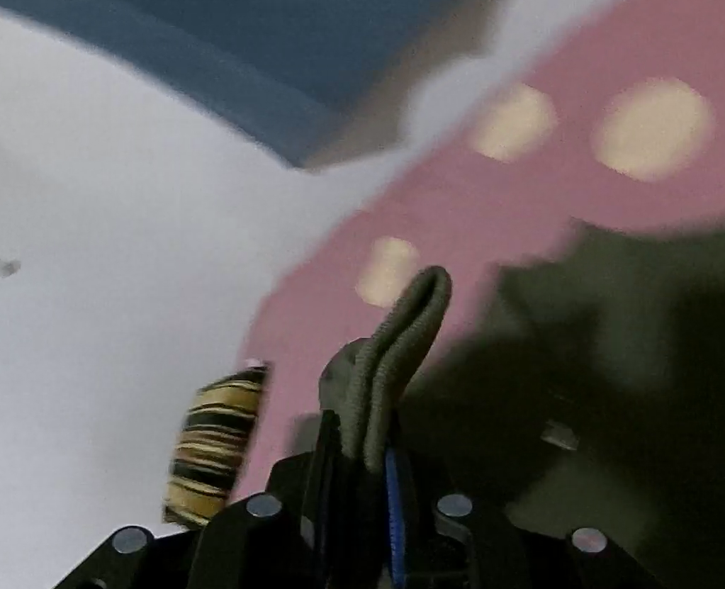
- 3D dist point (x=352, y=198) to point (x=144, y=388): 31.6in.
- point (x=144, y=388) behind point (x=611, y=396) (depth): 35.4in.
- point (x=352, y=198) camera distance: 40.0in.
- point (x=217, y=450) camera depth: 32.2in.
